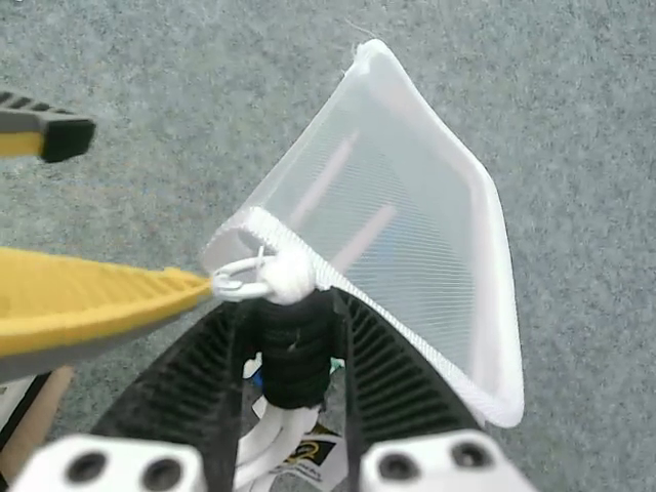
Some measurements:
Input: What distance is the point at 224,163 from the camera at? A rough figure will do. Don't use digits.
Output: twenty-eight centimetres
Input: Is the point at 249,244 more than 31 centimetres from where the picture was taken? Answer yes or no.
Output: no
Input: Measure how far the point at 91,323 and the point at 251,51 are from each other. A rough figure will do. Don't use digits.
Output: twenty-four centimetres
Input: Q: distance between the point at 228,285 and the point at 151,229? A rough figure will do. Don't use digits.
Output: seventeen centimetres
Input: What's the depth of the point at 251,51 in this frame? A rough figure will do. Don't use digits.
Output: twenty-nine centimetres
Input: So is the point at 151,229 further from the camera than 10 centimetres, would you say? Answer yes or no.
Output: yes
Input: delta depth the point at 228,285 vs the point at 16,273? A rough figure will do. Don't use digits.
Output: three centimetres
